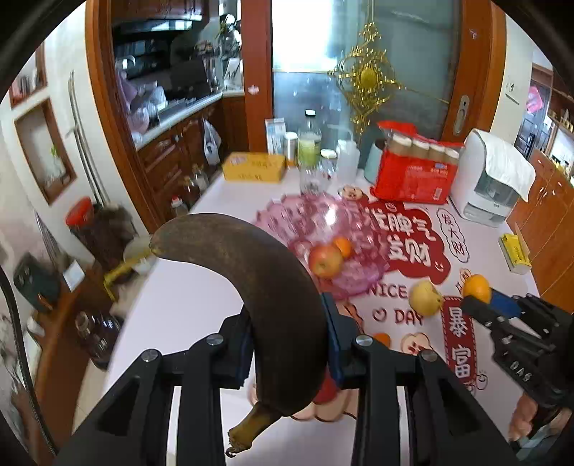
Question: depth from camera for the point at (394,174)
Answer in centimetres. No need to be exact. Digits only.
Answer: 53

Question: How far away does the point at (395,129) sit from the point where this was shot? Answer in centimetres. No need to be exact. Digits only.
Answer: 47

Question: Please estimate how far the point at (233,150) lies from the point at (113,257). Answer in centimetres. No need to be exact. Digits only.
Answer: 160

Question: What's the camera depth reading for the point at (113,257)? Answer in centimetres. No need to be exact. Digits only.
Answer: 109

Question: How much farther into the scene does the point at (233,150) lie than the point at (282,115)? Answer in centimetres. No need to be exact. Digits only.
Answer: 148

